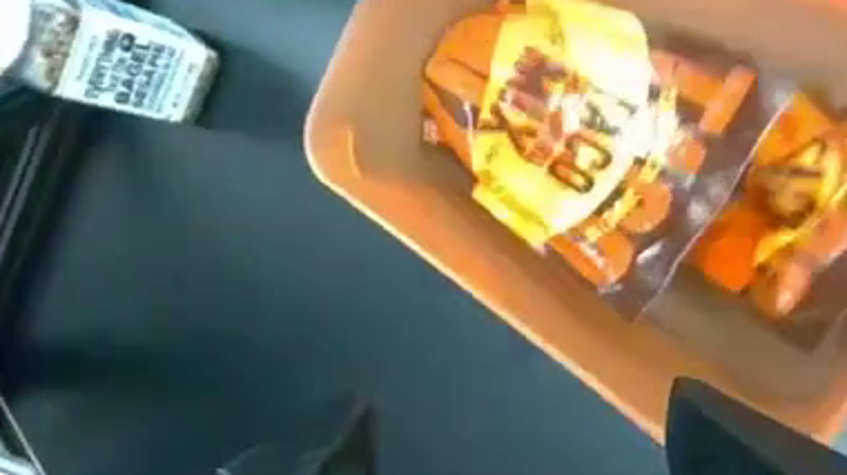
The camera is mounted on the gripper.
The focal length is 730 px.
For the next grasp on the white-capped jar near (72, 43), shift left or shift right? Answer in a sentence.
To reach the white-capped jar near (72, 43), the hand has to go left.
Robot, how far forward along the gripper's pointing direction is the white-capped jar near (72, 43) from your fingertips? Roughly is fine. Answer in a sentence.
Moving straight along its axis, the tool tip reaches the level of the white-capped jar near (72, 43) after 0.24 metres.
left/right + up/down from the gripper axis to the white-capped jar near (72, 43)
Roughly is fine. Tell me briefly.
Move the gripper 0.18 metres left and 0.05 metres up.
